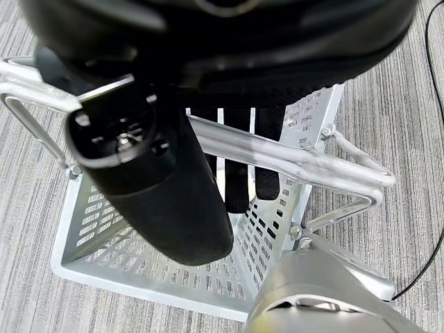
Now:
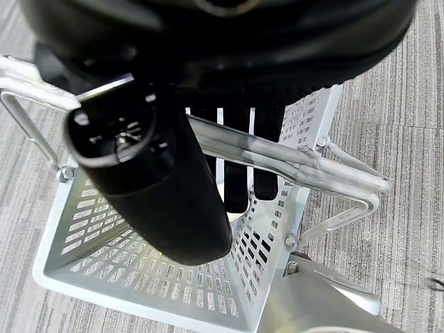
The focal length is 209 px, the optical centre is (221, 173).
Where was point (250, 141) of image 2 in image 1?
moved
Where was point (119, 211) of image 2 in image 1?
on the gripper
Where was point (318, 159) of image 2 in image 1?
moved
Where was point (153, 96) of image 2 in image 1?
on the gripper
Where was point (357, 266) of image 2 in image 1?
hidden
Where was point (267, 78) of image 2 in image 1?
on the gripper
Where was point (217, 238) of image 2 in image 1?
on the gripper
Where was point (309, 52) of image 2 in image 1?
on the gripper
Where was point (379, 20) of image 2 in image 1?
on the gripper
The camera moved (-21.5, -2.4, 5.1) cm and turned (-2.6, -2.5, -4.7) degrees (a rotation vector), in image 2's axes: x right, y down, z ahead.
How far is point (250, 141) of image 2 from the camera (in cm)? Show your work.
Same point in image 1: it moved, so can't triangulate
Depth by eye ≈ 9.8 cm
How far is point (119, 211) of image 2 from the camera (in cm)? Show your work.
Same point in image 1: it moves with the camera, so can't triangulate
Depth by eye ≈ 6.6 cm
